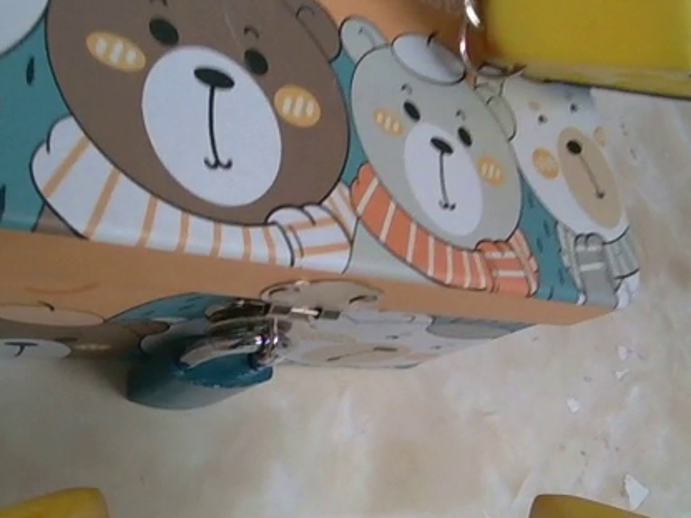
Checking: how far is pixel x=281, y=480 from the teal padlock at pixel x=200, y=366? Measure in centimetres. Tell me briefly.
My estimate is 5.1 cm.

